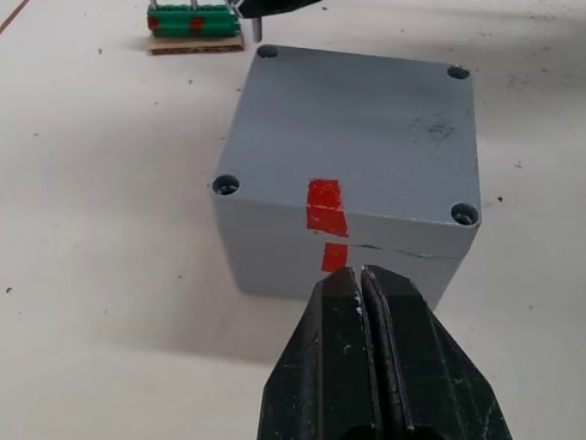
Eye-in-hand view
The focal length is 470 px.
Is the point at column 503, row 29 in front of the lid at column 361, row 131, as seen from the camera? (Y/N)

N.

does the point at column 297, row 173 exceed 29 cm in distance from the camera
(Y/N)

N.

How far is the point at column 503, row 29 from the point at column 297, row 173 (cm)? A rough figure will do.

22 cm.

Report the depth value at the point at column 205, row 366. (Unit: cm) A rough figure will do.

16 cm.

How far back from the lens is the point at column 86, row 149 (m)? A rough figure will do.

0.22 m.

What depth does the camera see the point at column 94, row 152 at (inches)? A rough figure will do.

9 in.

